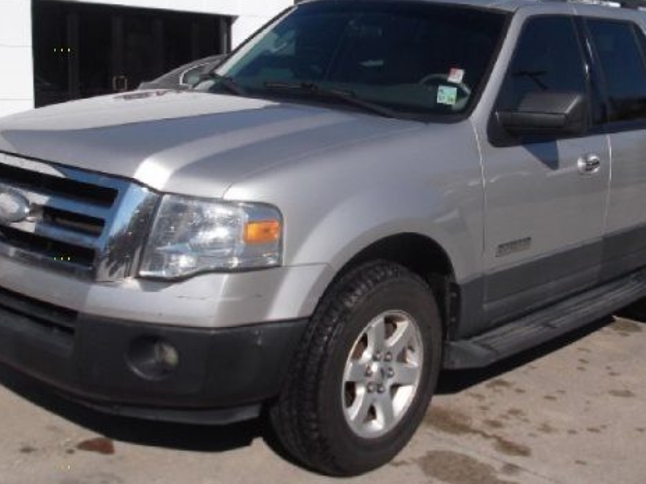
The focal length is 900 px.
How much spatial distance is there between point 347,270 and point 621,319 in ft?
10.8

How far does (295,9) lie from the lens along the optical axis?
513 centimetres

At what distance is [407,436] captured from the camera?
3.81 metres

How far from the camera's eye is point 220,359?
3.10 m

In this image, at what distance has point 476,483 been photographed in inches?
143

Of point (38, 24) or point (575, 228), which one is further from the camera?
point (38, 24)

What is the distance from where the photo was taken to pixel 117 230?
3136 millimetres

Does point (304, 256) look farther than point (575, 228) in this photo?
No

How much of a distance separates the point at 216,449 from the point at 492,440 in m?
1.22

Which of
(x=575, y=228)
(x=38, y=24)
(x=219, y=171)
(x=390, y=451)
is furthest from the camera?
(x=38, y=24)

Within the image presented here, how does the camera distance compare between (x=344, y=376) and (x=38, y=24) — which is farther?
(x=38, y=24)

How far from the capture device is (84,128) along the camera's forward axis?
3.60 metres

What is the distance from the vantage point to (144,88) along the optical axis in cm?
507

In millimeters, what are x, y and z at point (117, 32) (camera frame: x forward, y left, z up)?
(15093, 3487, 3558)

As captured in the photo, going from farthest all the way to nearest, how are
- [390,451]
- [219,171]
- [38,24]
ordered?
[38,24] → [390,451] → [219,171]

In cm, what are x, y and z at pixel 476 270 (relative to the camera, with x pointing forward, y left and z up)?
(401, -69, -13)

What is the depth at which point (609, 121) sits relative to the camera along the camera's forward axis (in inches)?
195

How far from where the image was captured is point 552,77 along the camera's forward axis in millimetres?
4565

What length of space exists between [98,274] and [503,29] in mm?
2333

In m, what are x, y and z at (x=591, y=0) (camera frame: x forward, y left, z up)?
(5.63, -1.71, 1.54)

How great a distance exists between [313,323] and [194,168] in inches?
28.4

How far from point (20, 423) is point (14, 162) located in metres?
1.20

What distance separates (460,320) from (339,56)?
1467 millimetres
